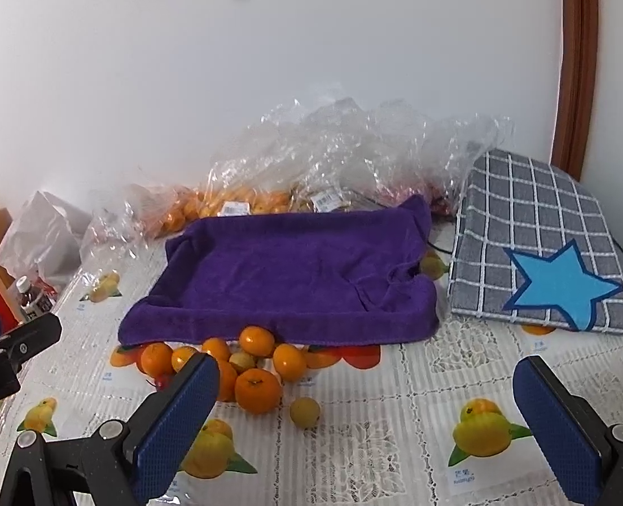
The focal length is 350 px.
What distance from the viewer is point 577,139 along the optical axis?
1.685 ft

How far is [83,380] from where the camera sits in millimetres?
345

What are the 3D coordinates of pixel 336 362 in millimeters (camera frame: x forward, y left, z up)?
(336, -23, -110)

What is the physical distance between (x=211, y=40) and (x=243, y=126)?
0.587 ft

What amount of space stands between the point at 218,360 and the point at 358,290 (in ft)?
0.594

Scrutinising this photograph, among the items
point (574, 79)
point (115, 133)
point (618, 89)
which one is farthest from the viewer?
point (115, 133)

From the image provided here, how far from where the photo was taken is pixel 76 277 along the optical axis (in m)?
0.526

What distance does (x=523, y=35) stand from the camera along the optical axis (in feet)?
1.522

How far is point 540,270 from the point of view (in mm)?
360

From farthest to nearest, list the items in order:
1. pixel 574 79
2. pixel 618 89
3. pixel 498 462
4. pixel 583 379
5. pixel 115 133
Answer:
pixel 115 133
pixel 574 79
pixel 618 89
pixel 583 379
pixel 498 462

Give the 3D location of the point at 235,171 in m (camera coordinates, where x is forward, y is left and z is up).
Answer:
(0.597, 0.138, 0.144)

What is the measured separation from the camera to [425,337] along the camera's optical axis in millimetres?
336

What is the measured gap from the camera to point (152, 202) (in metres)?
0.564

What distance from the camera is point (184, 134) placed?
0.620 meters

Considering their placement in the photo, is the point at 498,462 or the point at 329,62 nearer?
the point at 498,462

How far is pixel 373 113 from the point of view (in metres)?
0.430

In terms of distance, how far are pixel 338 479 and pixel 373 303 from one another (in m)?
0.203

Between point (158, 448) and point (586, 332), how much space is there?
416 millimetres

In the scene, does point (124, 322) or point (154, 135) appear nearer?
point (124, 322)

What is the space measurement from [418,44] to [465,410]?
1.855 feet

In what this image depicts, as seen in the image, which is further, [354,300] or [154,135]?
[154,135]

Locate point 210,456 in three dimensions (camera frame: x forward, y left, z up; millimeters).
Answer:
(263, 96, -178)

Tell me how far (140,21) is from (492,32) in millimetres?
657
